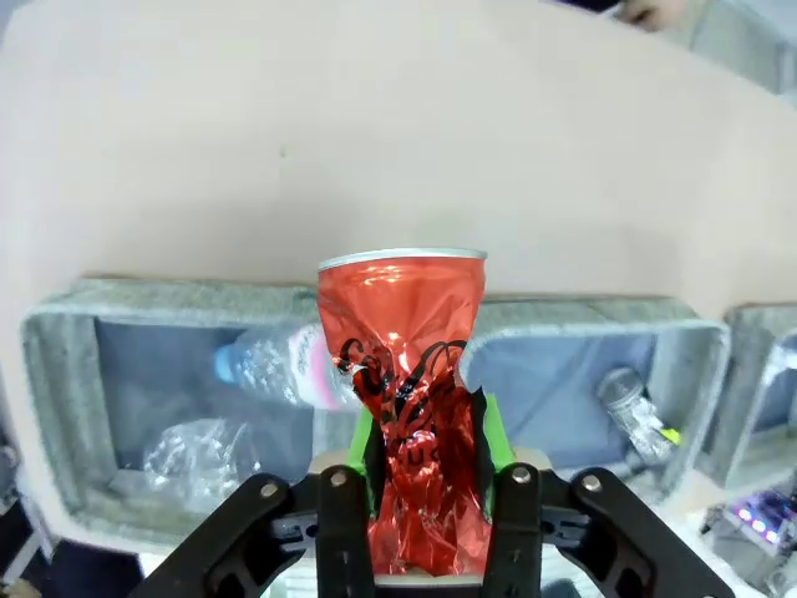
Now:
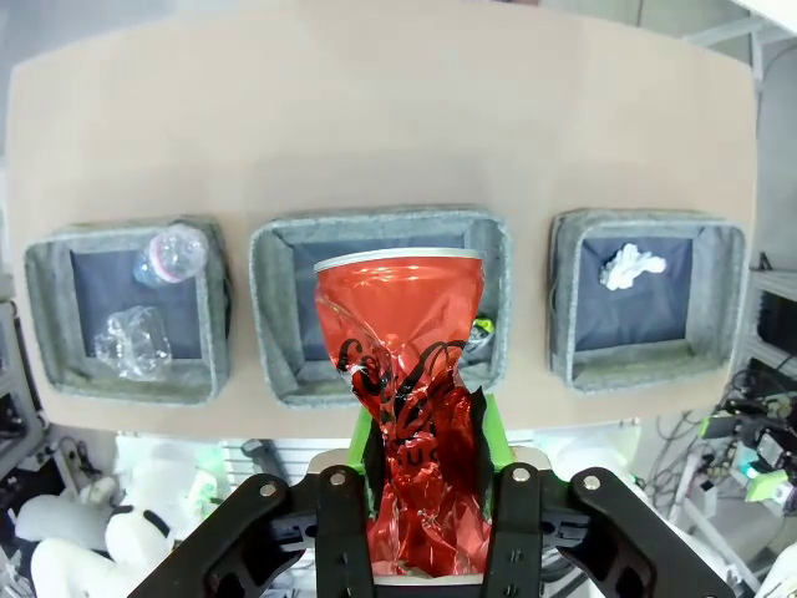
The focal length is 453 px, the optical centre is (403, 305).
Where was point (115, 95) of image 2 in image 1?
[189, 72]
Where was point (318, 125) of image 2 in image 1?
[518, 176]
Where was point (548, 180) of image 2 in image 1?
[728, 272]
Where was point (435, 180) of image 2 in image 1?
[637, 266]
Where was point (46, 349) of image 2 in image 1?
[60, 465]
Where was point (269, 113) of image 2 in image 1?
[452, 147]
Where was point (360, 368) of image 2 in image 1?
moved
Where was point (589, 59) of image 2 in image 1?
[766, 142]
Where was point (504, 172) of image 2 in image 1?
[697, 261]
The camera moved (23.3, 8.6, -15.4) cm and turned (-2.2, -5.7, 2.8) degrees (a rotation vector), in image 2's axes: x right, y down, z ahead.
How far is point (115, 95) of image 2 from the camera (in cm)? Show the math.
Match in image 1: (189, 72)
Lens distortion: too large to triangulate
Depth by eye: about 47.6 cm
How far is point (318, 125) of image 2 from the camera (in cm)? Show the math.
Match in image 1: (518, 176)
Lens distortion: too large to triangulate
Depth by eye: about 51.2 cm
